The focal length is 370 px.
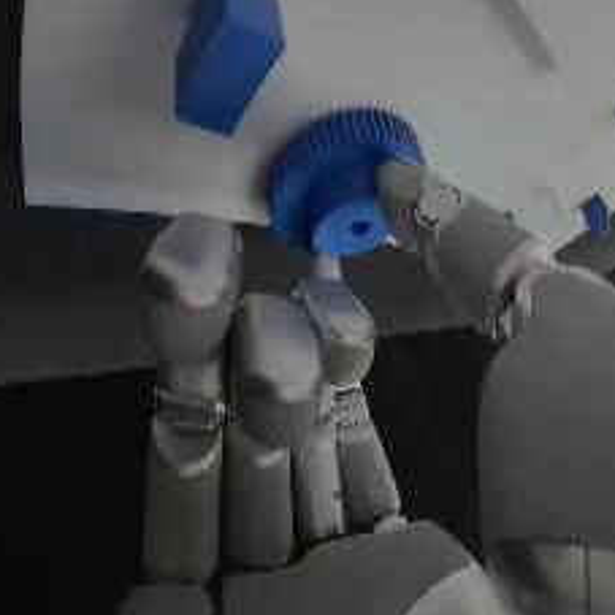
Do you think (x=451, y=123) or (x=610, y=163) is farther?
(x=610, y=163)

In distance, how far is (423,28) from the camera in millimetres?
89

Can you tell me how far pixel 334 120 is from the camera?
0.109 m

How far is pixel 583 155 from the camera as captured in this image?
0.159 m

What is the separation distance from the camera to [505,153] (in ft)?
0.482

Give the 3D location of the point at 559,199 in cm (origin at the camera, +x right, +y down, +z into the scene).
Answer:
(14.9, -5.5, 18.0)

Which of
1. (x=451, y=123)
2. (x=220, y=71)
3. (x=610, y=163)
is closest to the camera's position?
(x=220, y=71)

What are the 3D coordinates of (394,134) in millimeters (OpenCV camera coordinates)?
(26, -45, 111)

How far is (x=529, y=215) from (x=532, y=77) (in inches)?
5.02

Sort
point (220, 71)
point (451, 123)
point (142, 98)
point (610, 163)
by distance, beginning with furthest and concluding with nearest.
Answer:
point (610, 163), point (451, 123), point (142, 98), point (220, 71)

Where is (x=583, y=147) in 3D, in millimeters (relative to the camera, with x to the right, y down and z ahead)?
(145, -73, 152)

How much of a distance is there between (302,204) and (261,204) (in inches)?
0.90

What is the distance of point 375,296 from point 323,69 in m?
0.190

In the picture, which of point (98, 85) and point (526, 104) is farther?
point (526, 104)

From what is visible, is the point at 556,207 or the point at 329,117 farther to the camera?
the point at 556,207

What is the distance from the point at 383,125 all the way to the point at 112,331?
6.75 inches

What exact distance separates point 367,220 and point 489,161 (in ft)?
0.241

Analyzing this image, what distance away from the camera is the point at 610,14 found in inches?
3.21

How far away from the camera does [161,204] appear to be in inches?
4.83

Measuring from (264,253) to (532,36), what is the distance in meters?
0.134

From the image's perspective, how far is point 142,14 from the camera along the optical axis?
0.070m

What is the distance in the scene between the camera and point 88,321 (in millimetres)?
183

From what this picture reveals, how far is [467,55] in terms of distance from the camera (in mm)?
98
